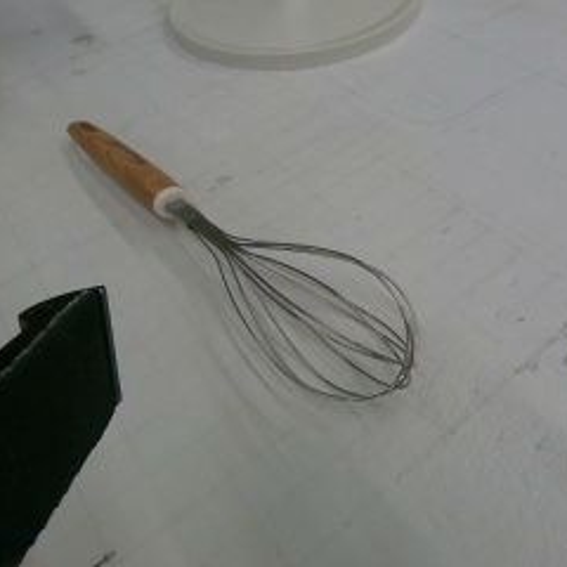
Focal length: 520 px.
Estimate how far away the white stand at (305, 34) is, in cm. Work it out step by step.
Physical span: about 16.5 cm
Edge pixels: (178, 34), (398, 34)
Span in the image = 398 - 178 = 220 px
Distance = focal length * physical span / span in the image = 520 * 16.5 / 220 = 39.0 cm
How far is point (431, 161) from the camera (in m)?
0.282
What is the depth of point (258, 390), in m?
0.204
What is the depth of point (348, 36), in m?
0.358
